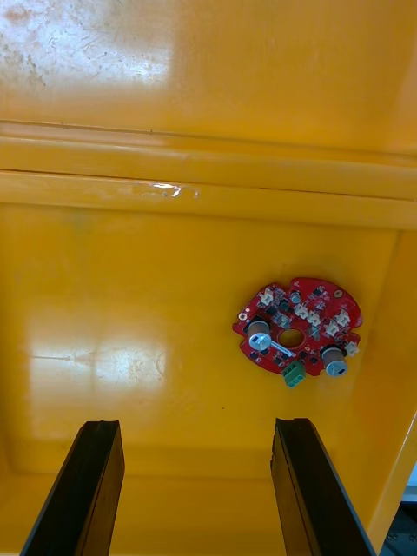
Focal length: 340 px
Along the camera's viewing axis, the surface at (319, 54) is 19.7 cm out.
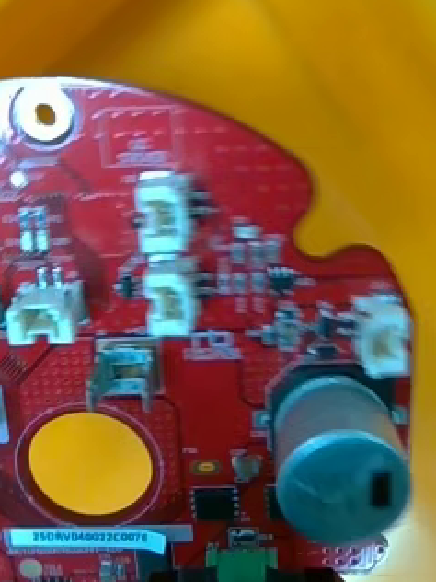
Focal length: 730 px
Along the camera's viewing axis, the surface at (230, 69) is 15.3 cm out.
